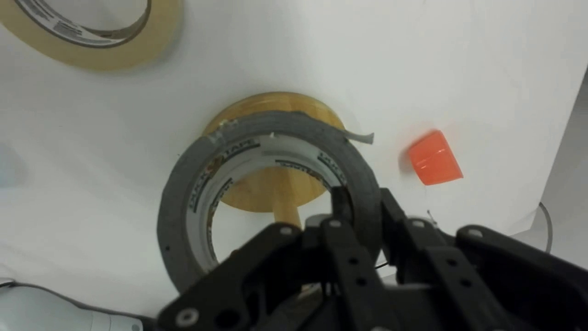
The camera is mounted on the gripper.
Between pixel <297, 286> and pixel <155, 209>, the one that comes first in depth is pixel <297, 286>.
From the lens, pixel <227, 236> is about 46 cm away.
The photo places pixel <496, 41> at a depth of 33 cm.
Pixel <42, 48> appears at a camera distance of 23 cm.
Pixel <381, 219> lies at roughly 15 cm from the camera.
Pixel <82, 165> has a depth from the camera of 34 cm.
